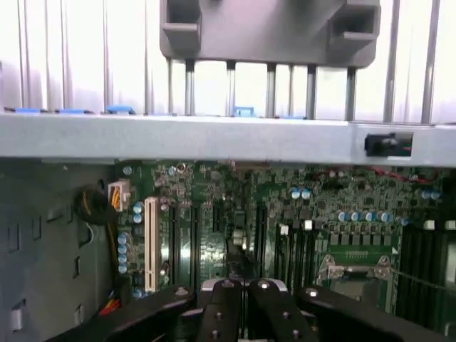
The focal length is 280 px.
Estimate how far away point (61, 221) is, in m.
0.19
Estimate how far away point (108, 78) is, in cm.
26.9
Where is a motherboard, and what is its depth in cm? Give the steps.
Location: (325, 226)
Edges: (117, 227), (401, 239)
Size in pixels = √((401 − 117)² + (239 − 227)²) = 284 px
True size ≈ 27.5 cm
Depth = focal length × true size ÷ size in pixels = 280 × 27.5 ÷ 284 = 27.1 cm
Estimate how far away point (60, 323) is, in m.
0.19
